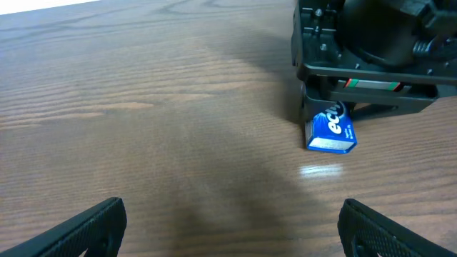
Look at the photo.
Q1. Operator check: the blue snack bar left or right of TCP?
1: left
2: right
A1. 2

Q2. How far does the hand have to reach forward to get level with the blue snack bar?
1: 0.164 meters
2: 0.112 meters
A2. 2

